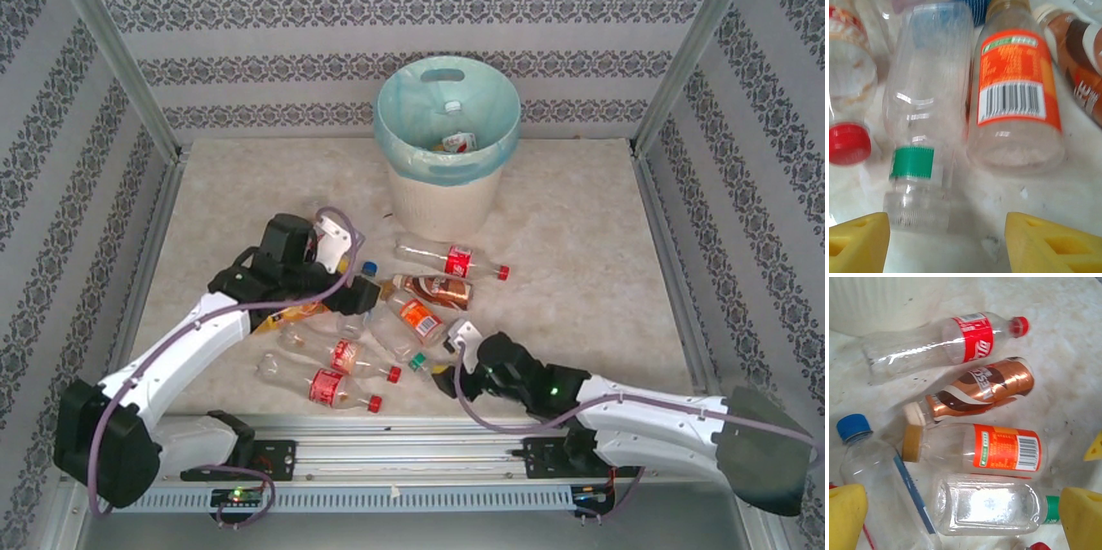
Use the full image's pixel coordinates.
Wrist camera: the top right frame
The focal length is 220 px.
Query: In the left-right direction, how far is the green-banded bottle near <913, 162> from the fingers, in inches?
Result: left 0.8in
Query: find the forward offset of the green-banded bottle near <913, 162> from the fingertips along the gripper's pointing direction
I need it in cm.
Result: approximately 4.0cm
